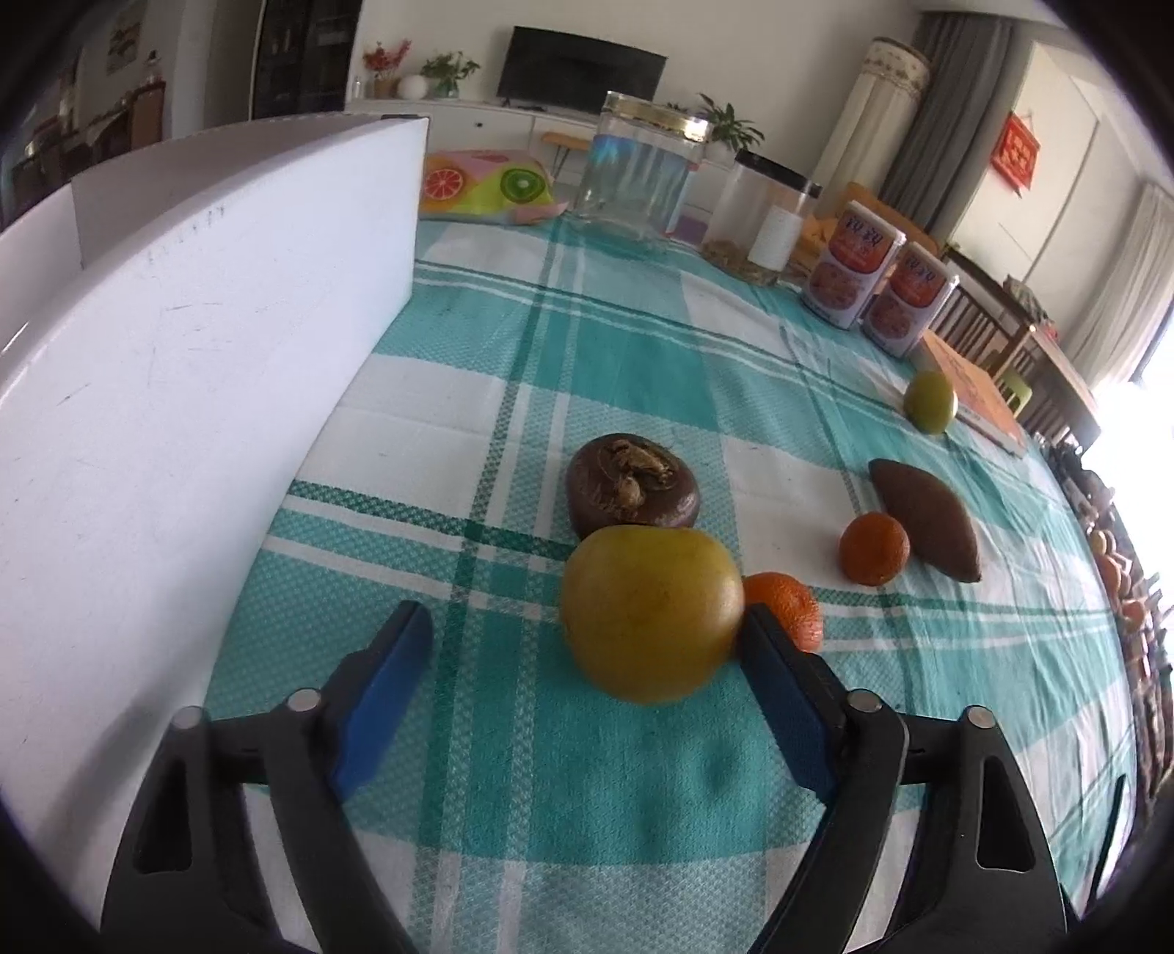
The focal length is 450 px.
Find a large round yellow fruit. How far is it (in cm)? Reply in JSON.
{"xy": [650, 597], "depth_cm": 9.6}
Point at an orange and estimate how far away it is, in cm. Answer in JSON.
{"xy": [792, 604], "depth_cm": 12.5}
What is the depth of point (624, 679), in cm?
9.9
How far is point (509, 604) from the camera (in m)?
0.131
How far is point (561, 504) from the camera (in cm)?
15.9
